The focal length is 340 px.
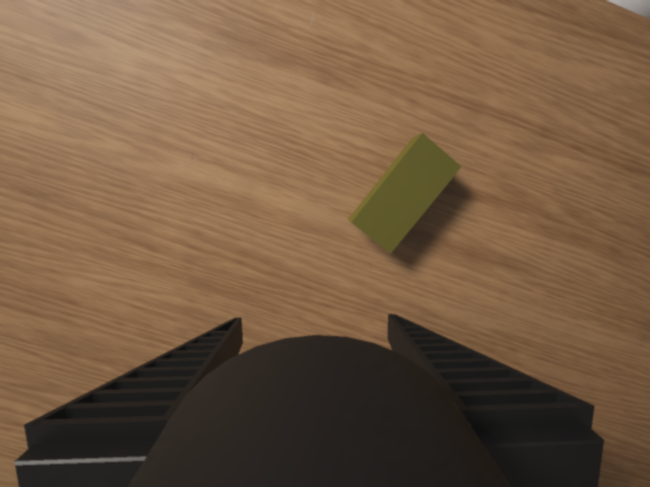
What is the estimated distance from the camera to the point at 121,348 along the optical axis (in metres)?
0.261

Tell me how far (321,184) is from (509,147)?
0.462ft

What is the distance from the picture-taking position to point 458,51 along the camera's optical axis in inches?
9.34

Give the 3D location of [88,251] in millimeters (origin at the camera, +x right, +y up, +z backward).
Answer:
(-173, -6, -248)

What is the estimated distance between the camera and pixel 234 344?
0.146 m

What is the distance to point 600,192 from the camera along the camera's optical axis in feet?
0.845

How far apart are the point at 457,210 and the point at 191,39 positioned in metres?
0.223

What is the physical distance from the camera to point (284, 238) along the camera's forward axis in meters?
0.253

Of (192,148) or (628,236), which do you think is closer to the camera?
(192,148)

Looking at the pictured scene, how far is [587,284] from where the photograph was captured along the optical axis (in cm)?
26.9

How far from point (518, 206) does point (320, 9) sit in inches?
7.89

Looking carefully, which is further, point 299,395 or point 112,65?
point 112,65

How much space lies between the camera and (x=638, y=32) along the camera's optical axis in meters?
0.240

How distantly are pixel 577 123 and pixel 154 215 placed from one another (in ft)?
1.037

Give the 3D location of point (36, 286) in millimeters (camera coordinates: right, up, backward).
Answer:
(-214, -32, -251)

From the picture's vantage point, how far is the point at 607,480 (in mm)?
299
